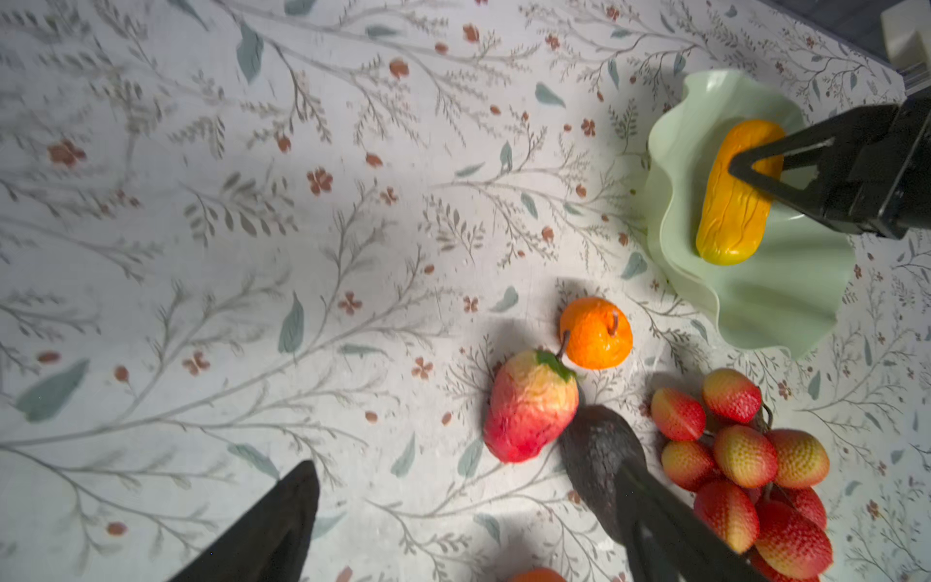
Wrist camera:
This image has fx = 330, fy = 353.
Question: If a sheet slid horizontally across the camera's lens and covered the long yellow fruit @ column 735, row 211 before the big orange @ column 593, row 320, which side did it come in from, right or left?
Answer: Right

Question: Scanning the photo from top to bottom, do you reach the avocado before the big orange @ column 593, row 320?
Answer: No

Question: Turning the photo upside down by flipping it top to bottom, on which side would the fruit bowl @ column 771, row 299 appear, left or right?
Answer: Right

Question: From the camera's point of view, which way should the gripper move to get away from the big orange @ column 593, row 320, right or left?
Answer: Left

